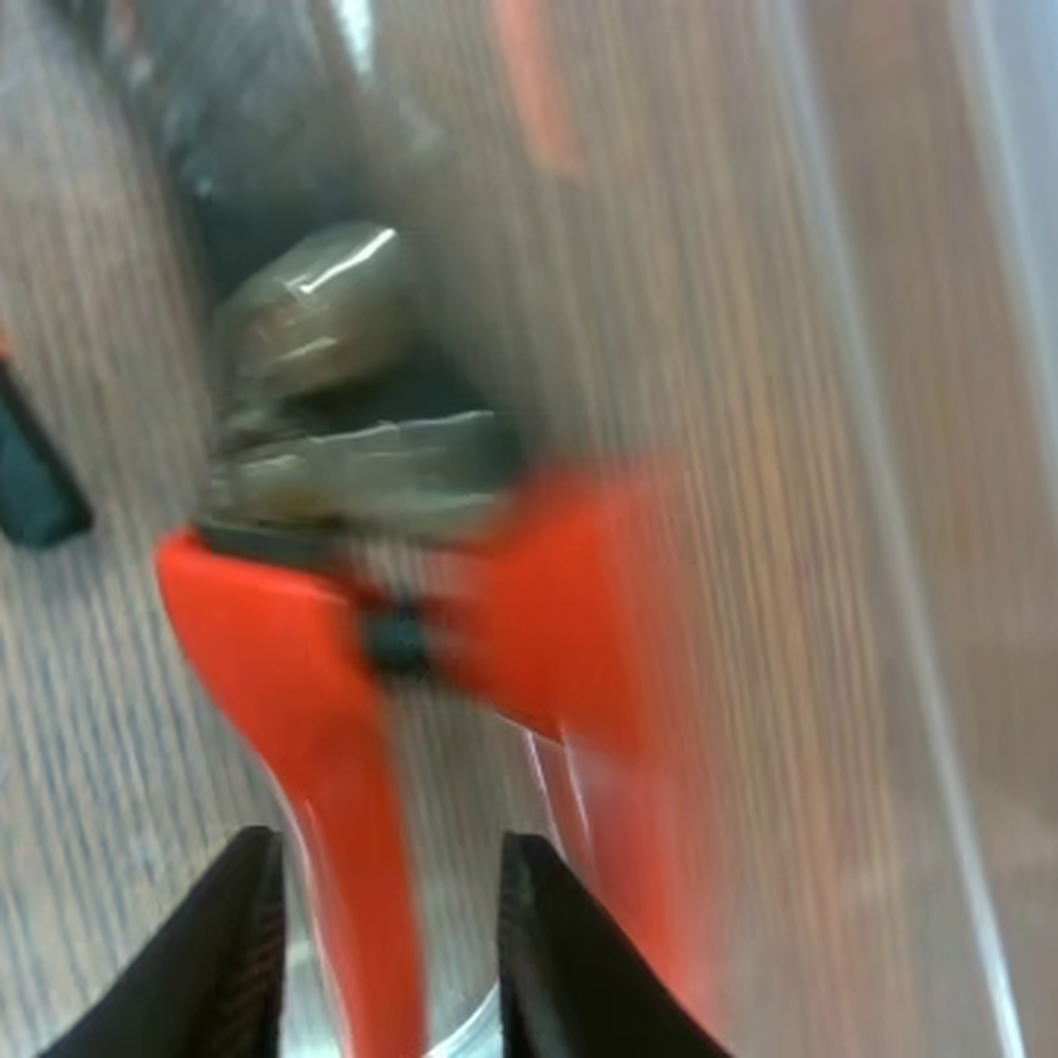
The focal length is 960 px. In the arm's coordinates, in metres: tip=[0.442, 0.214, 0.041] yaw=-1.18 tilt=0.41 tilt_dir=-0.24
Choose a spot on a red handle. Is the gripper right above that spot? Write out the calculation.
Red handle: at (260, 615)
Spot straight below the gripper: (323, 754)
Gap right in the picture ≈ -0.008 m
Gap up in the picture ≈ 0.020 m
Picture right, in the arm's axes = (cos(yaw), sin(yaw)) = (cos(-1.18), sin(-1.18)) = (0.381, -0.925)
Picture up, in the arm's axes = (-sin(yaw), cos(yaw)) = (0.925, 0.381)
Move = gap right × picture right + gap up × picture up = -0.008 × (0.381, -0.925) + 0.020 × (0.925, 0.381) = (0.015, 0.015) m
New position = tip + move = (0.442, 0.214) + (0.015, 0.015) = (0.457, 0.229) m
Distance to move = √(0.015² + 0.015²) = 0.021 m
Lined up (within 0.02 m)? 0.021 ≥ 0.02, so no
